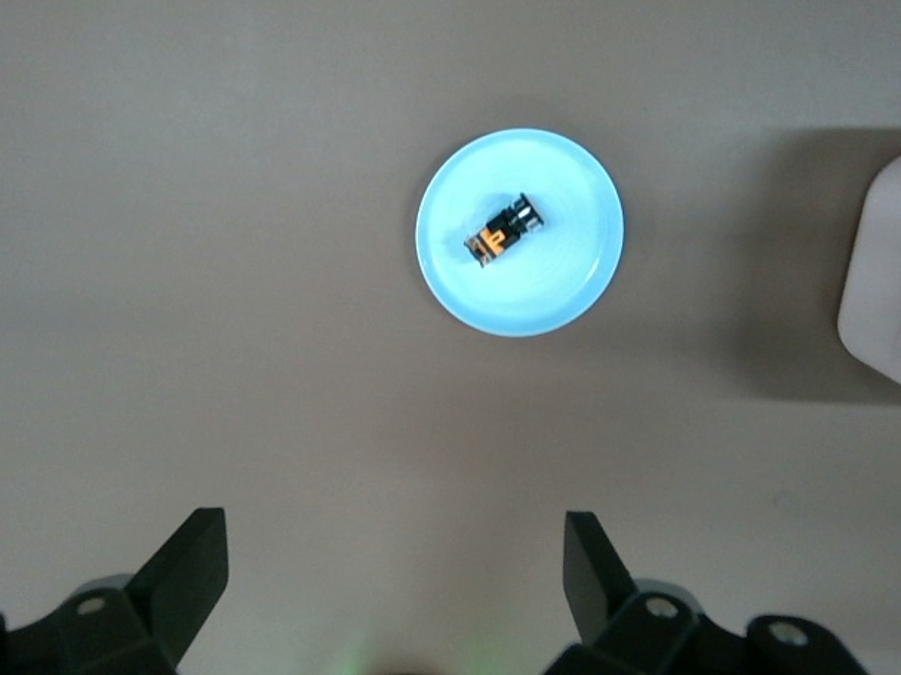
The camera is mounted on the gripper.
Prompt: to get to the blue plate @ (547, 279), which way does the gripper go and how far on each axis
(in inches) Positive means right and up and forward.
Response: [4.7, 2.9, 15.1]

